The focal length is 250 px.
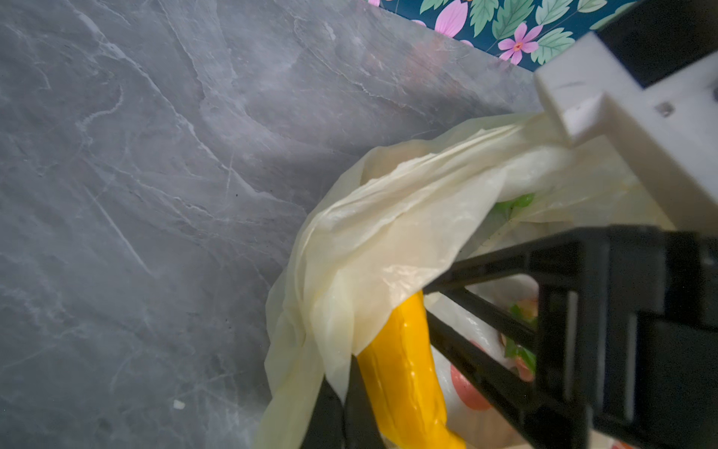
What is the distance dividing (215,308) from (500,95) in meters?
0.403

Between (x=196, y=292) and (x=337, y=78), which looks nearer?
(x=196, y=292)

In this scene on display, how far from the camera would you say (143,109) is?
17.9 centimetres

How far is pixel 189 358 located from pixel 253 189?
0.105m

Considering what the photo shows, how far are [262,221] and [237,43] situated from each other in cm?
16.3

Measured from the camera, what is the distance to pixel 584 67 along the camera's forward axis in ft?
0.302

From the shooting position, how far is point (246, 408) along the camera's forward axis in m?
0.138

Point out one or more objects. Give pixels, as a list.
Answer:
- yellow banana (404, 369)

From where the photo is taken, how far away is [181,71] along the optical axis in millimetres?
199

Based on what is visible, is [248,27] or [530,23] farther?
[530,23]

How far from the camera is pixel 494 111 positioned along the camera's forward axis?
321 mm

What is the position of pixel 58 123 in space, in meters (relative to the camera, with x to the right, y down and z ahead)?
(-0.181, -0.061, 0.159)

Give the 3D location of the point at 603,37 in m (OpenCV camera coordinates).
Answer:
(0.093, -0.064, 0.090)

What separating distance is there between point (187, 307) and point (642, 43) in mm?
224

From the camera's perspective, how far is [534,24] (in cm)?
36.6

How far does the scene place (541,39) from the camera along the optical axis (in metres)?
0.383

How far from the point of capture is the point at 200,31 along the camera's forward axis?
0.716 feet

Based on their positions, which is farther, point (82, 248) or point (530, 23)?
point (530, 23)
